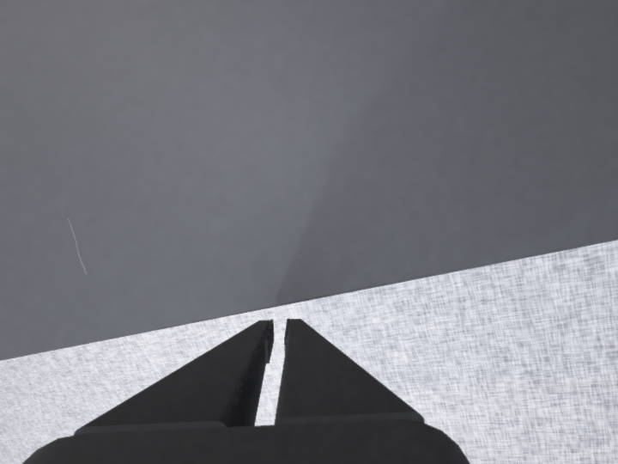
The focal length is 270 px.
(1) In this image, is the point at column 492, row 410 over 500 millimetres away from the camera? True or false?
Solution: true
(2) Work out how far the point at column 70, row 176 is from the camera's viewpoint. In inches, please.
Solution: 5.5 inches
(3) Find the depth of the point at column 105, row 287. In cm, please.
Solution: 15.3 centimetres
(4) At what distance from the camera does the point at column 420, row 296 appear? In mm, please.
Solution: 786 millimetres
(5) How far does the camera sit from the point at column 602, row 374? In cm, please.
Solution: 72.0 centimetres
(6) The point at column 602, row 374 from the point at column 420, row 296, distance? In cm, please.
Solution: 49.6 centimetres
